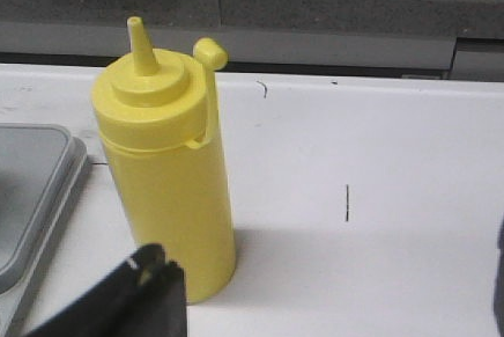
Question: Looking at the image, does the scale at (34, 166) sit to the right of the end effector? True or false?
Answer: False

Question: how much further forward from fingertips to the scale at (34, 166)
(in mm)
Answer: 283 millimeters

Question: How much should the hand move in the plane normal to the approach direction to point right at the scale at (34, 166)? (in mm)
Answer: Left by 218 millimeters and down by 105 millimeters

